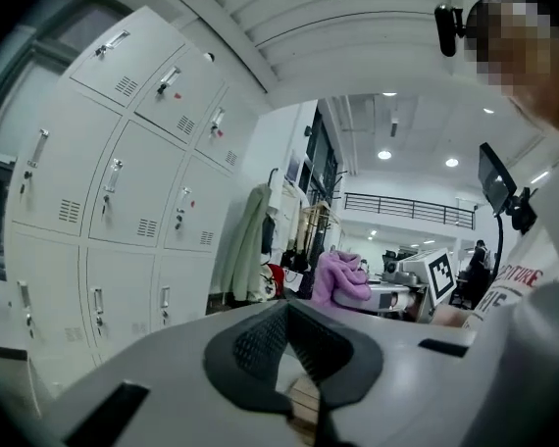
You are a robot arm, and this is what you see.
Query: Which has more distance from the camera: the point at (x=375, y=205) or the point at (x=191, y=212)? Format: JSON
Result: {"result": "point at (x=375, y=205)"}
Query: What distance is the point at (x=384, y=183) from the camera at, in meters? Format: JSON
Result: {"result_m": 5.67}
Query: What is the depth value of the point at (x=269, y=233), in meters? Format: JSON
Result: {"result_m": 1.45}
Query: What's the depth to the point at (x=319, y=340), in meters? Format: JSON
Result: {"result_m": 0.07}
